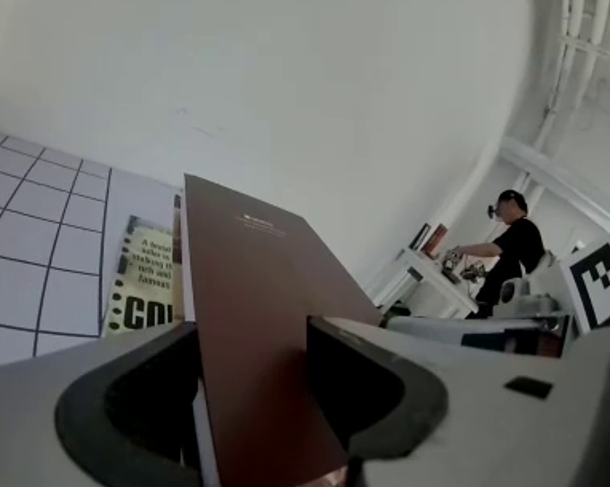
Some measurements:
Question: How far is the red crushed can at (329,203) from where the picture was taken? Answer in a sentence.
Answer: This image doesn't seem to have a red crushed can in it.

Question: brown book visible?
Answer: yes

